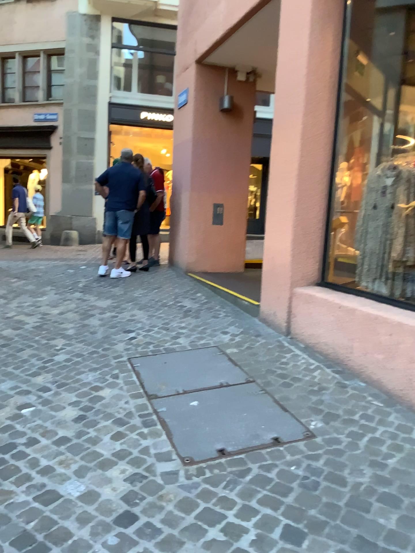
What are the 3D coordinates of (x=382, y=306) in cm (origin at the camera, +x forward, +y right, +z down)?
(295, 113, 23)

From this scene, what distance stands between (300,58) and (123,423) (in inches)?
124

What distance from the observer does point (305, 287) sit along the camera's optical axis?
12.4ft

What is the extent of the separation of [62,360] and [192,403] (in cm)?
116

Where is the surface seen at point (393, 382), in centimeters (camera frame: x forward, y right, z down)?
(272, 111, 67)

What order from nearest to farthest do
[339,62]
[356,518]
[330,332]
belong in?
[356,518] < [330,332] < [339,62]

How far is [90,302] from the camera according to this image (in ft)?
15.7

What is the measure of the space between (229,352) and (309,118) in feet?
6.50

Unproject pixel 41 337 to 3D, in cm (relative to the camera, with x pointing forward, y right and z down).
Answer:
(380, -137, 55)

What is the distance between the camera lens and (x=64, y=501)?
184 centimetres

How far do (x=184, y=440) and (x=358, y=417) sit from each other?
3.18ft

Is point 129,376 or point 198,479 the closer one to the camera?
point 198,479

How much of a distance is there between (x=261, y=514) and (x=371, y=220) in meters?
2.62

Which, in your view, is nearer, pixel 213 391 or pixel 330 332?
pixel 213 391

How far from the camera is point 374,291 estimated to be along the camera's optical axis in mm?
3650

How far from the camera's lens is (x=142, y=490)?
190 cm

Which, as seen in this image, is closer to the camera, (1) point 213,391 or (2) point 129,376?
(1) point 213,391

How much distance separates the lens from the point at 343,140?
12.3 feet

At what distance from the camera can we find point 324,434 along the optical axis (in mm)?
2332

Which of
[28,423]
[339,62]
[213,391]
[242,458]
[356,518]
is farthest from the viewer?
[339,62]

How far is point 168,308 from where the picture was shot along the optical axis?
454cm

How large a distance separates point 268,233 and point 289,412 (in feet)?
6.25

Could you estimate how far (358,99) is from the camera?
3.73 m
